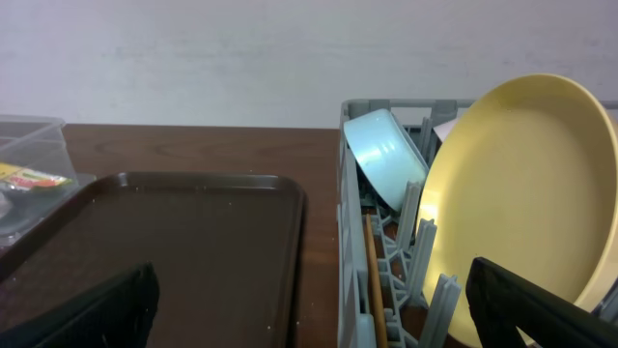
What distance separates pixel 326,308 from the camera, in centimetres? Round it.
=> about 28 centimetres
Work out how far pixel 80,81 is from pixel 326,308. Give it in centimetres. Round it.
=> about 64 centimetres
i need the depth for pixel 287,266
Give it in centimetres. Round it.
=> about 32 centimetres
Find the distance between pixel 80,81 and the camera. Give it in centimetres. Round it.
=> about 61 centimetres
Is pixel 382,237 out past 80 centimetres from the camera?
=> no
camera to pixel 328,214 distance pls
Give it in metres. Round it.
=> about 0.39 metres
